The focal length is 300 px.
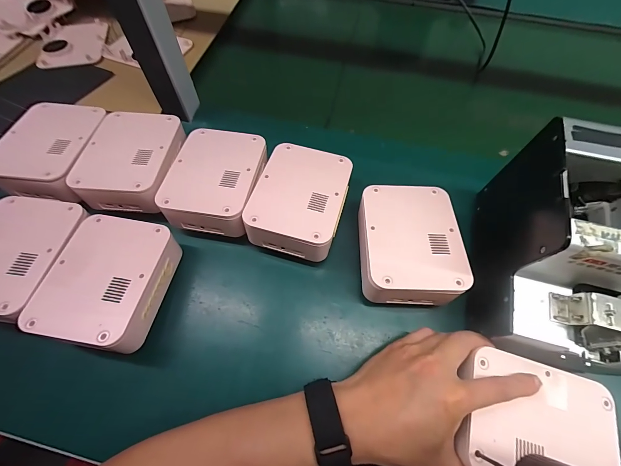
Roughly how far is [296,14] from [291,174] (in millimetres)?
704

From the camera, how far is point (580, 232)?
0.210 metres

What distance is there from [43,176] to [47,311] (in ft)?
0.482

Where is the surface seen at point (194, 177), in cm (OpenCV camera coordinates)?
(-13.0, -6.2, 33.4)

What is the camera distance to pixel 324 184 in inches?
13.18

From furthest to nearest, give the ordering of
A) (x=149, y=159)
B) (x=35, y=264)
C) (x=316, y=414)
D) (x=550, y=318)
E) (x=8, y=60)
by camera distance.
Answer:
(x=8, y=60), (x=149, y=159), (x=35, y=264), (x=550, y=318), (x=316, y=414)

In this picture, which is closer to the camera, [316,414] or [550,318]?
[316,414]

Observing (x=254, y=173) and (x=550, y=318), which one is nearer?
(x=550, y=318)

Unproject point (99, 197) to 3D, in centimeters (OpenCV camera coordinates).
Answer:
(-23.9, -4.1, 33.6)

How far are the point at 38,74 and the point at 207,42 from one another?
265 mm

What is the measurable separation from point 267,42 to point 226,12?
0.093 metres

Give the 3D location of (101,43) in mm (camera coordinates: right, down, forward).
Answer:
(-354, -321, 504)

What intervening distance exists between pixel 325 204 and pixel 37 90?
0.473 metres

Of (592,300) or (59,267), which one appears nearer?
(592,300)

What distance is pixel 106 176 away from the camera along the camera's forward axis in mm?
327

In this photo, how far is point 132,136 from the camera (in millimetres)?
357

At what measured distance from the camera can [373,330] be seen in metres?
0.323

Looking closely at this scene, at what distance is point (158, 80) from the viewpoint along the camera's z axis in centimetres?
38.5

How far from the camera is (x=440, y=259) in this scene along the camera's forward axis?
29.4 centimetres

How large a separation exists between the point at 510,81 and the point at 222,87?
19.27 inches

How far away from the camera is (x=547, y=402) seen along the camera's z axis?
0.822ft

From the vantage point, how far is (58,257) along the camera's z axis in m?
0.299

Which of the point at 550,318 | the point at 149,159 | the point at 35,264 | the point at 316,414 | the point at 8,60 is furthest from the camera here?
the point at 8,60
